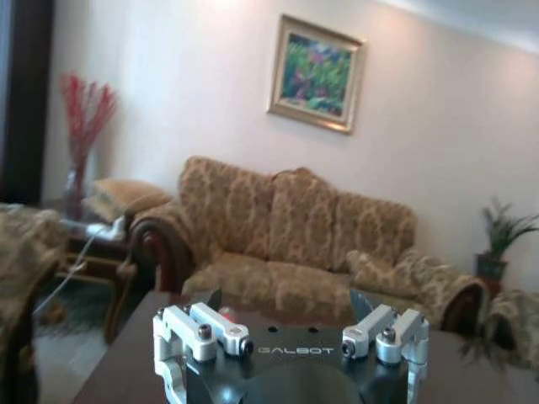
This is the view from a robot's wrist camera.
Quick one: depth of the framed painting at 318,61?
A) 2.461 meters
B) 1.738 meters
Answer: A
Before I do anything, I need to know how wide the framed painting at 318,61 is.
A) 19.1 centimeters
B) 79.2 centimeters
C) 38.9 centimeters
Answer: B
